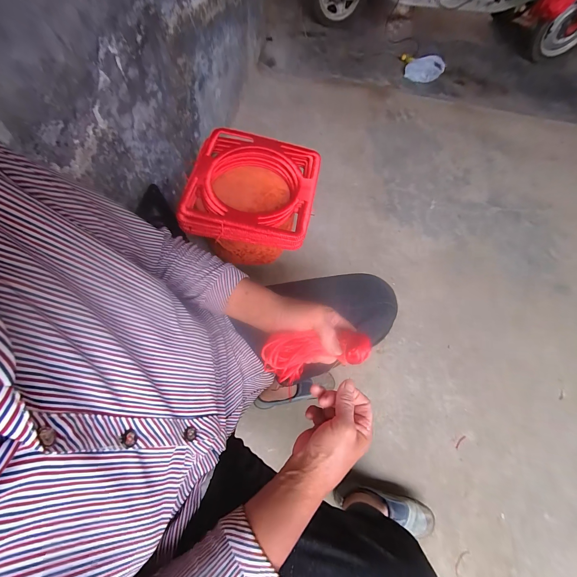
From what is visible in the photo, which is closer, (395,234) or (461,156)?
(395,234)

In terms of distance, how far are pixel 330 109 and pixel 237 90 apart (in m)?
0.485

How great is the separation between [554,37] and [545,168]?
1285 millimetres

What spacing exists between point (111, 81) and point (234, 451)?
718 millimetres

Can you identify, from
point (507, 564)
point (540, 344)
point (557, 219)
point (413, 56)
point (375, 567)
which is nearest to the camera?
point (375, 567)

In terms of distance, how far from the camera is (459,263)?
1021 mm

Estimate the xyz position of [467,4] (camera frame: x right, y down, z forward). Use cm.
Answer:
(112.0, -178.0, 160.9)

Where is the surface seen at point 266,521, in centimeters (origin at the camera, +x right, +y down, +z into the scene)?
(-2.3, 24.0, 26.5)

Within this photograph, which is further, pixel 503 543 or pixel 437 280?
pixel 437 280

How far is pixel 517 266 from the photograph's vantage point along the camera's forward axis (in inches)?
40.48

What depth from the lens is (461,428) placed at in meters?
0.765

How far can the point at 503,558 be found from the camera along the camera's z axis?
647 mm

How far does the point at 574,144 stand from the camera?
4.440 feet

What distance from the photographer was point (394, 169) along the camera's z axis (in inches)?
47.06

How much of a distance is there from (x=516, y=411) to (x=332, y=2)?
2656 millimetres

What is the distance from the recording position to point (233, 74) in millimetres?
1201

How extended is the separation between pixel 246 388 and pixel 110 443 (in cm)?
23.6

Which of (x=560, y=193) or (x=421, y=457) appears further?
(x=560, y=193)

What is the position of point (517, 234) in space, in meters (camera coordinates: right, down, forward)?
(0.979, -0.232, 1.097)

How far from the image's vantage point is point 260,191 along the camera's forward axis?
749 mm

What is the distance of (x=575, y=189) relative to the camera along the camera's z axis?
1224 millimetres

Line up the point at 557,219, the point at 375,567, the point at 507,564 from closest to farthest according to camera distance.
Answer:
the point at 375,567
the point at 507,564
the point at 557,219

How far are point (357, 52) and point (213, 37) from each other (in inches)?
50.85
